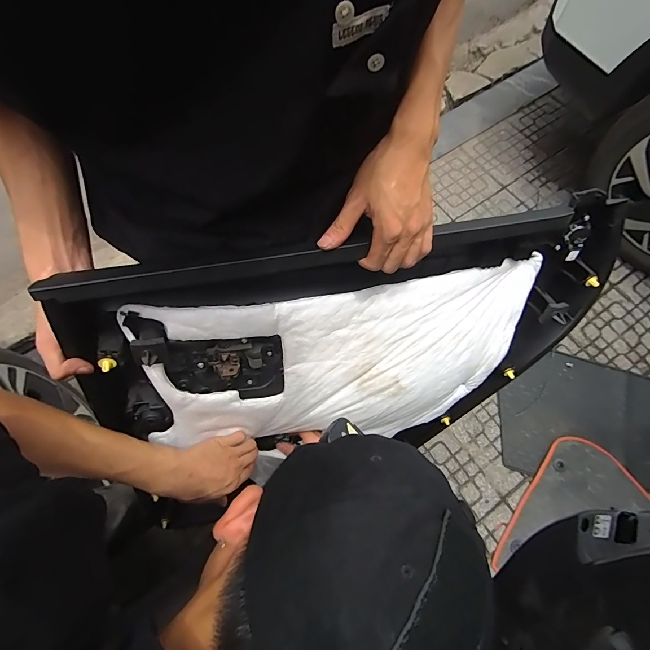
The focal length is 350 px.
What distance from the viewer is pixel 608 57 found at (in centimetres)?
109.1

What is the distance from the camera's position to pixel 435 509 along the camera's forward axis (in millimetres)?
212

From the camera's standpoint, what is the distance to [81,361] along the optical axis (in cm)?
38.3

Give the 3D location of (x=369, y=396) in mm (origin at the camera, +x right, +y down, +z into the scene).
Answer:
(71, 114, 555)

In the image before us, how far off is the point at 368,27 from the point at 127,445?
1.509 ft

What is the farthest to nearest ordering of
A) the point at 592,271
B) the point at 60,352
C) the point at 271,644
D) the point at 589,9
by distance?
the point at 589,9 → the point at 592,271 → the point at 60,352 → the point at 271,644

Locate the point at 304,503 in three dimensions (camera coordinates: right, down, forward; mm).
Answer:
(-12, 107, 211)

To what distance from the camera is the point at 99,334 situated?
1.334 ft

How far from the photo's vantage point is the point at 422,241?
0.382 metres

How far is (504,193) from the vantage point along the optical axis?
5.063 feet

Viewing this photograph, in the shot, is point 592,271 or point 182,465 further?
point 592,271

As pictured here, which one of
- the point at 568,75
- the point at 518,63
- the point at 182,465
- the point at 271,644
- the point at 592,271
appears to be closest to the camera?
the point at 271,644

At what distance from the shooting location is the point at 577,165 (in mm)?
1608

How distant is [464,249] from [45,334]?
525 millimetres

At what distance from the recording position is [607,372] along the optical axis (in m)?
1.246

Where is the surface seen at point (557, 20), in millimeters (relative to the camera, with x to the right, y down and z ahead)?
(786, -1030, 1188)

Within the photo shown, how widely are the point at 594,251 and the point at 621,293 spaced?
108.2 cm

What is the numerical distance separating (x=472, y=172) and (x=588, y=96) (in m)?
0.474

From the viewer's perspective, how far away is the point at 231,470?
493mm

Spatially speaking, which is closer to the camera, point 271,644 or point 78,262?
point 271,644

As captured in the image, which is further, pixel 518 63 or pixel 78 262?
pixel 518 63

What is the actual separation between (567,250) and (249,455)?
57.6cm

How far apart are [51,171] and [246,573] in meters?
0.433
